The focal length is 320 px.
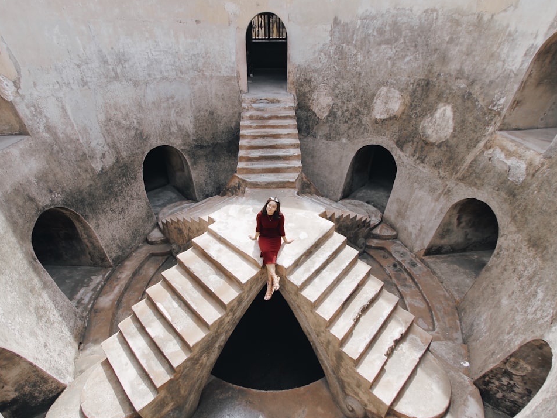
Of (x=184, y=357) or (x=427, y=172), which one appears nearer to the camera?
(x=184, y=357)

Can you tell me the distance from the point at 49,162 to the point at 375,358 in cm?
683

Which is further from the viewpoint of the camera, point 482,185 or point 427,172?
point 427,172

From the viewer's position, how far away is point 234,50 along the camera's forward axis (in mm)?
8524

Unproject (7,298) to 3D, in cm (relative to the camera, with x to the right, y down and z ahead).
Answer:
(-394, 130, 468)

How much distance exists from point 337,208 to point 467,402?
14.7 feet

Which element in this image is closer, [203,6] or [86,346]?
[86,346]

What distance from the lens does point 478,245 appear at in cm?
819

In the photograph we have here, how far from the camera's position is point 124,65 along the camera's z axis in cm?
748

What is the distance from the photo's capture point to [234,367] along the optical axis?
6643mm

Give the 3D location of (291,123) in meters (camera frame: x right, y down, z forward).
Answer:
(0.33, -2.22, 8.36)

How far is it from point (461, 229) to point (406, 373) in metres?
4.50

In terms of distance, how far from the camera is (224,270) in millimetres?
5138

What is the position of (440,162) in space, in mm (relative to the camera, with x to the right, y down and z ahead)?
(3665, -1056, 7349)

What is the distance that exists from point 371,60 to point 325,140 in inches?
95.8

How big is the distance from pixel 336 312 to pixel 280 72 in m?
9.70

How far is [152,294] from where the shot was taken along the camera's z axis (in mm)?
5238

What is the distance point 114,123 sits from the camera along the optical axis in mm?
7573

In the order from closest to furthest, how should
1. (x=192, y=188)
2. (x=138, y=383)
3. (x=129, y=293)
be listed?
(x=138, y=383), (x=129, y=293), (x=192, y=188)

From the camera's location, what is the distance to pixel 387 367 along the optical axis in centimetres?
471

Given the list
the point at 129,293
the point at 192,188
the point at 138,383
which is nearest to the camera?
the point at 138,383

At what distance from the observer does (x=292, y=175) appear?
743 centimetres

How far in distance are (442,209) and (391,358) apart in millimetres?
3999
